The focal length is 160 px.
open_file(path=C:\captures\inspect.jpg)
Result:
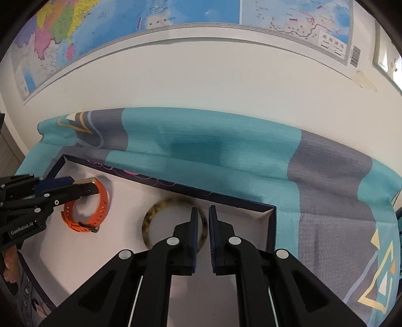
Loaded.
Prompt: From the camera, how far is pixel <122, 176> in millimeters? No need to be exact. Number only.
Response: 152

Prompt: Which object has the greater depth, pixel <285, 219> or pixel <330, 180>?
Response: pixel <330, 180>

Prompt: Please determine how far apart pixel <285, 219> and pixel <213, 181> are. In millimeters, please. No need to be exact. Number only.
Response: 87

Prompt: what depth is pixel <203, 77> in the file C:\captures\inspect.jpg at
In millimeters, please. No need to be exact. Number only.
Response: 155

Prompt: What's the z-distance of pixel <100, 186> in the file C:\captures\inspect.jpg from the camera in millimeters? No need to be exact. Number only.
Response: 144

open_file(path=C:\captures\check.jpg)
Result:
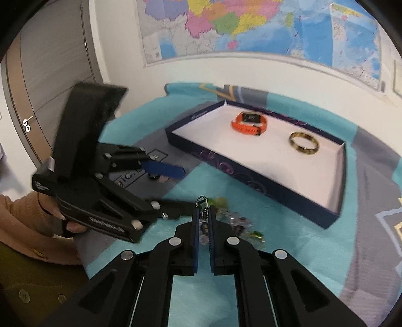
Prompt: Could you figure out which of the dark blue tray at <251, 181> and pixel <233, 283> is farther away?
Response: dark blue tray at <251, 181>

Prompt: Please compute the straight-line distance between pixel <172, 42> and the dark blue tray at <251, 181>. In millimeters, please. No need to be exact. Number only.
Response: 590

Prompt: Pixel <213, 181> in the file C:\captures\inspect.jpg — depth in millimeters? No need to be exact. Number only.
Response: 165

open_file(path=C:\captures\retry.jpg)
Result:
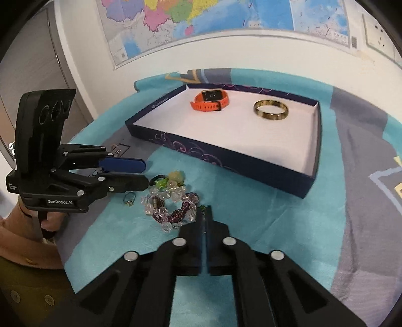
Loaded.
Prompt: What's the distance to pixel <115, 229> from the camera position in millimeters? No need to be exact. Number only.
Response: 143

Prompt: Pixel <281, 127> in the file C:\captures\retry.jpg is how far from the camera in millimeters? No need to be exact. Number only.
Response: 196

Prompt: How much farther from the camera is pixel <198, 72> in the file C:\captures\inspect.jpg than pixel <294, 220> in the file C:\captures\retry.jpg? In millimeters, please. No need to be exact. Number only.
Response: 39

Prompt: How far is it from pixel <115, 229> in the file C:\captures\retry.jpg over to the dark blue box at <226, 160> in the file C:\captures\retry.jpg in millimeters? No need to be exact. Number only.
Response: 141

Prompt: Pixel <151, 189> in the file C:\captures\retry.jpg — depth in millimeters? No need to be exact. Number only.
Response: 158

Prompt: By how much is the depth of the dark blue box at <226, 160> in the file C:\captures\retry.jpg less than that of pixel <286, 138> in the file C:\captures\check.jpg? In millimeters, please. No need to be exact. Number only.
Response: 98

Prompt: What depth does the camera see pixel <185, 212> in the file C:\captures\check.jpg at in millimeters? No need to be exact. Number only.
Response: 141

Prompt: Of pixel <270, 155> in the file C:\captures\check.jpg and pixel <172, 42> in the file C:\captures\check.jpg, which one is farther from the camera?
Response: pixel <172, 42> in the file C:\captures\check.jpg

